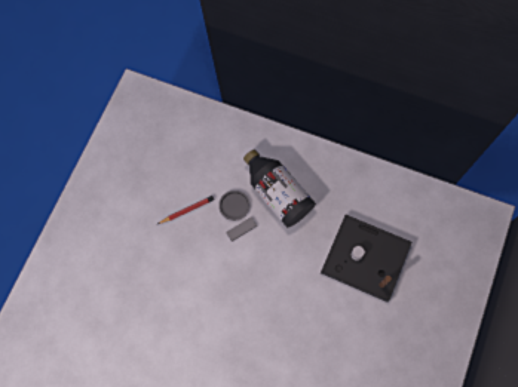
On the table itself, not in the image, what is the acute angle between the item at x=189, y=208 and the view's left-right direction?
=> Approximately 26 degrees
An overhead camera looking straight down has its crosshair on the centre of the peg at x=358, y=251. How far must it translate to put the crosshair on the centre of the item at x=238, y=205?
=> Approximately 9.5 inches
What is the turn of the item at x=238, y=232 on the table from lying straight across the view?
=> Approximately 32 degrees
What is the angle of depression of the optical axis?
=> Approximately 72 degrees
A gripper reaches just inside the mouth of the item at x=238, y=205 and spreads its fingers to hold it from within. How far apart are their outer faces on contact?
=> Approximately 2.0 inches
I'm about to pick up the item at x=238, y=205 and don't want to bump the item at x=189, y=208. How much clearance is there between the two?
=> Approximately 0.4 inches
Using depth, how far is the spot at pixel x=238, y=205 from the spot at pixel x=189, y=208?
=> Approximately 3.6 inches
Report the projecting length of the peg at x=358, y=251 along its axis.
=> Approximately 1.0 inches
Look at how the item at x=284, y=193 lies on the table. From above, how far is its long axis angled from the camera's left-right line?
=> Approximately 52 degrees
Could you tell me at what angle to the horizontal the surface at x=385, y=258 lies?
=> Approximately 0 degrees
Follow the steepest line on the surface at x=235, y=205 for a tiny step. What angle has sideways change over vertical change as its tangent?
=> Approximately 90 degrees
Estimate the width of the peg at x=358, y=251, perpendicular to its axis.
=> Approximately 0.8 inches
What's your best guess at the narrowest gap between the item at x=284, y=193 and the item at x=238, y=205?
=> Approximately 0.8 inches
